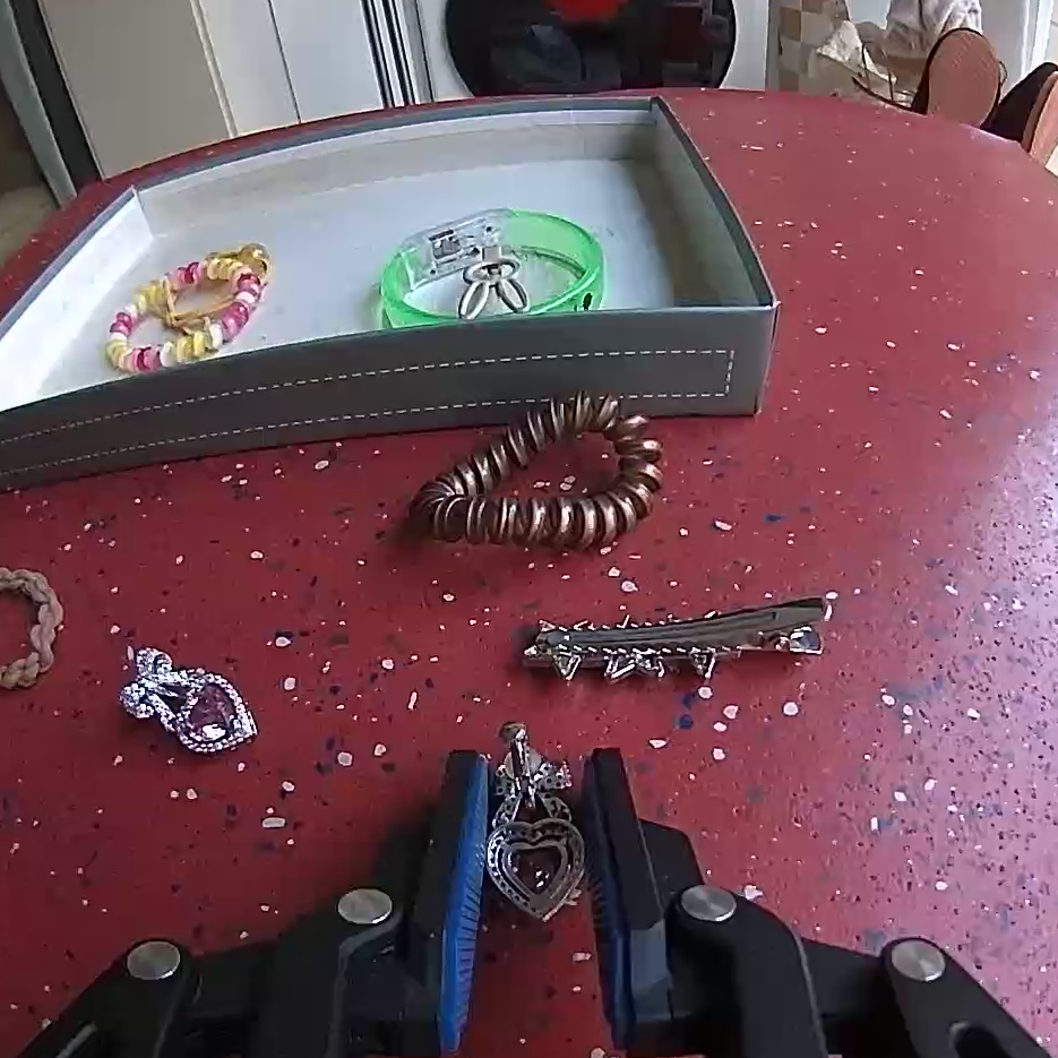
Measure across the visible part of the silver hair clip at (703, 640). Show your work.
Physical size ≈ 6.5 cm
Endpoints: (522, 661), (820, 628)
Size in pixels = √((820 - 522)² + (661 - 628)²) = 300 px
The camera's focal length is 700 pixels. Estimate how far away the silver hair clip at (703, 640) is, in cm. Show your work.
Depth = focal length · physical size / size in pixels = 700 · 6.5 / 300 = 15.2 cm
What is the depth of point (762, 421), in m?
0.187
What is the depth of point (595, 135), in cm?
29.2
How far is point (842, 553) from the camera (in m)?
0.159
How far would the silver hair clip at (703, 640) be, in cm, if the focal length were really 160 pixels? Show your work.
Depth = focal length · physical size / size in pixels = 160 · 6.5 / 300 = 3.5 cm
